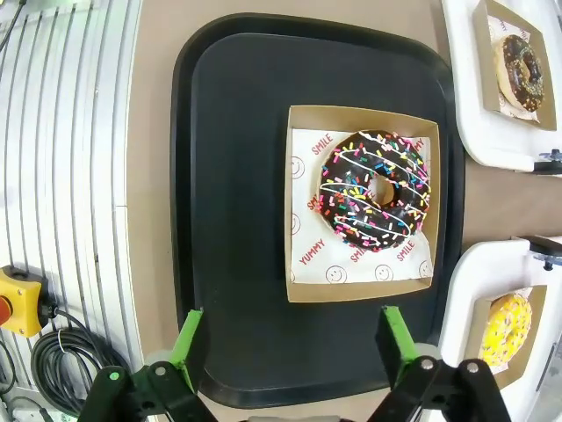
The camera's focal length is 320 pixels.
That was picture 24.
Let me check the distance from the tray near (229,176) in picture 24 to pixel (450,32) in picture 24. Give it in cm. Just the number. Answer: 26.1
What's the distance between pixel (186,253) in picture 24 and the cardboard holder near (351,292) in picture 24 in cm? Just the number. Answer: 13.6
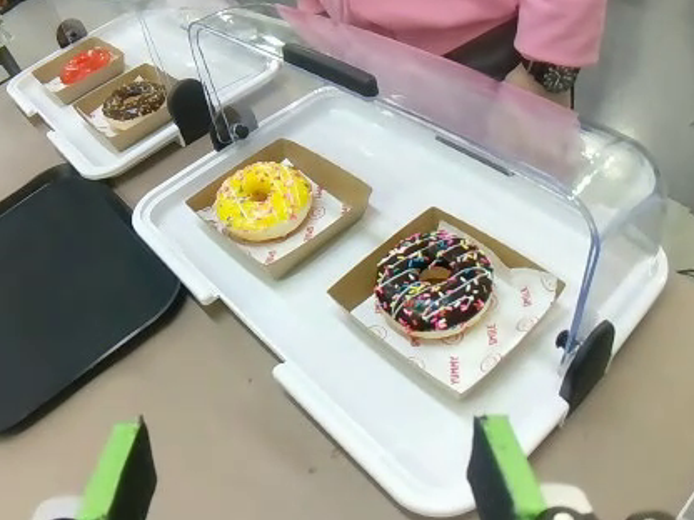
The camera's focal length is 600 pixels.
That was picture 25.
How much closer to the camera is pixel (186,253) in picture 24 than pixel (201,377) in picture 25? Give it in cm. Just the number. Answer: 23.2
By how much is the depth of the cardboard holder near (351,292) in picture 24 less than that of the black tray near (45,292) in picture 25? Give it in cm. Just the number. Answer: 32.1
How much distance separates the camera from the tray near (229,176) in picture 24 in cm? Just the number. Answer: 24.5
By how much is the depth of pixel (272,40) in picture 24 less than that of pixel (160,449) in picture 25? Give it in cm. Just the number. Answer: 19.2
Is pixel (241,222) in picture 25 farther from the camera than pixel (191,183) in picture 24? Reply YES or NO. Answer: YES.
